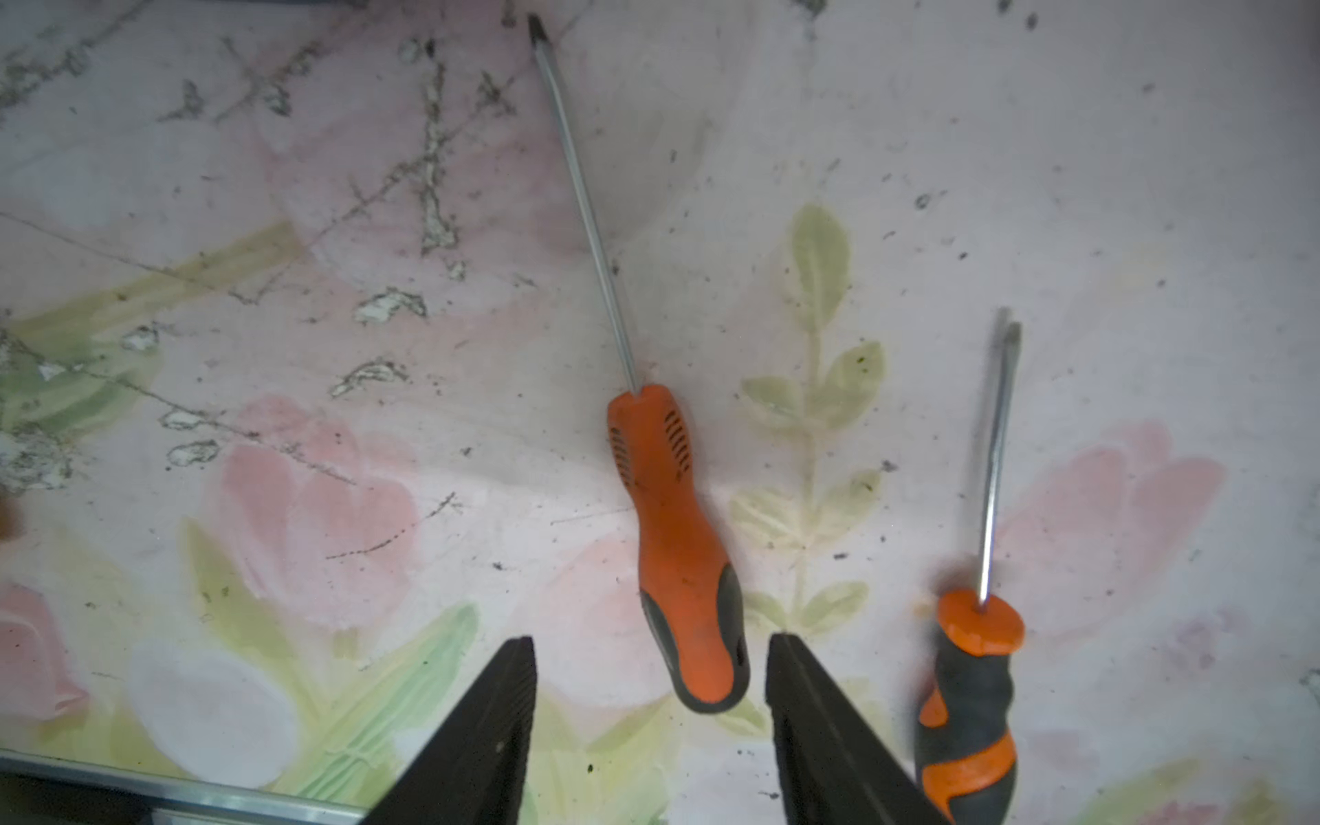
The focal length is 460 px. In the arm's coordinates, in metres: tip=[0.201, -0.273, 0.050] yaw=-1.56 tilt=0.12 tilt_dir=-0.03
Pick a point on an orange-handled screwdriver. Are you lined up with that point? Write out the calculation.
Orange-handled screwdriver: at (678, 557)
Going straight down, the gripper lands at: (652, 595)
Gap right in the image ≈ 0.007 m
Gap up in the image ≈ 0.009 m
Image right, in the arm's axes = (cos(yaw), sin(yaw)) = (cos(-1.56), sin(-1.56)) = (0.011, -1.000)
Image up, in the arm's axes = (-sin(yaw), cos(yaw)) = (1.000, 0.011)
Move = gap right × image right + gap up × image up = 0.007 × (0.011, -1.000) + 0.009 × (1.000, 0.011) = (0.009, -0.007) m
Goal = tip + move = (0.201, -0.273) + (0.009, -0.007) = (0.210, -0.280) m
Distance to move = √(0.009² + (-0.007)²) = 0.011 m
Lined up (within 0.02 m)? 0.011 < 0.02, so yes
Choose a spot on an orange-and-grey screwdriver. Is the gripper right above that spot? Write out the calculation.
Orange-and-grey screwdriver: at (975, 685)
Going straight down, the gripper lands at: (652, 595)
Gap right in the image ≈ 0.089 m
Gap up in the image ≈ -0.032 m
Image right, in the arm's axes = (cos(yaw), sin(yaw)) = (cos(-1.56), sin(-1.56)) = (0.011, -1.000)
Image up, in the arm's axes = (-sin(yaw), cos(yaw)) = (1.000, 0.011)
Move = gap right × image right + gap up × image up = 0.089 × (0.011, -1.000) + (-0.032) × (1.000, 0.011) = (-0.031, -0.089) m
Goal = tip + move = (0.201, -0.273) + (-0.031, -0.089) = (0.170, -0.362) m
Distance to move = √((-0.031)² + (-0.089)²) = 0.094 m
Lined up (within 0.02 m)? 0.094 ≥ 0.02, so no
